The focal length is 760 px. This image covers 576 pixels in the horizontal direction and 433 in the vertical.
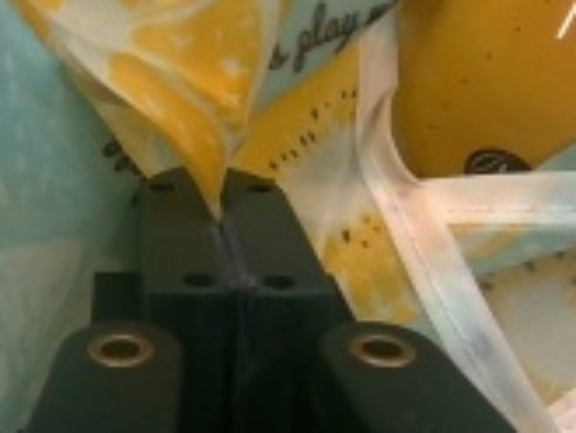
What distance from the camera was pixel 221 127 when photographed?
10.8 cm

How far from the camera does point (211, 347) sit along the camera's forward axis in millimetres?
83

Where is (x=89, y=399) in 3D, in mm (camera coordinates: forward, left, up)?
(66, 18, -16)

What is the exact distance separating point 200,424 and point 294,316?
0.016 metres

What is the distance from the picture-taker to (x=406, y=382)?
7.3 cm

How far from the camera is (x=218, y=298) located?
0.082 meters

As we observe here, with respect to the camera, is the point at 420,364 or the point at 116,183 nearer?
the point at 420,364

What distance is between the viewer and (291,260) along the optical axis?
0.091m

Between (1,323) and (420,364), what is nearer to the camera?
(420,364)

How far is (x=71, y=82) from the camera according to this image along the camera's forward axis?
0.099 metres

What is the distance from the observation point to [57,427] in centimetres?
6.2

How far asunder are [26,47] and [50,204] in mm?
21

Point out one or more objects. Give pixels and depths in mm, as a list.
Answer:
- cloth (183,99): 105 mm

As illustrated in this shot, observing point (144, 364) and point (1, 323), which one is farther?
point (1, 323)

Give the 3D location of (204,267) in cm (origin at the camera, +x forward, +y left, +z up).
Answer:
(8.7, 1.0, -0.6)

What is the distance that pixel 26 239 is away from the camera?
100mm

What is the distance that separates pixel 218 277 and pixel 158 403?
0.021 meters
